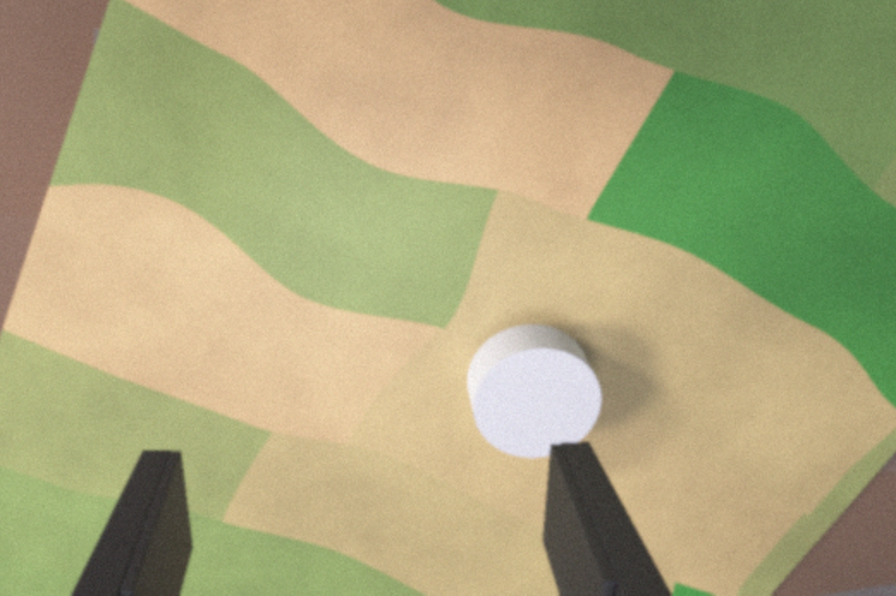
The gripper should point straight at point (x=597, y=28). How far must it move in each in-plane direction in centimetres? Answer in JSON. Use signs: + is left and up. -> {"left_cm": -6.4, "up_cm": 7.8}
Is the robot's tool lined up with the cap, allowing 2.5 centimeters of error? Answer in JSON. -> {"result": false}
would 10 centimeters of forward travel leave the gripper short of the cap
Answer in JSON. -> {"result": false}
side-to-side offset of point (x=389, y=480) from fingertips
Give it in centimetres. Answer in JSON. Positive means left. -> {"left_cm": -0.9}
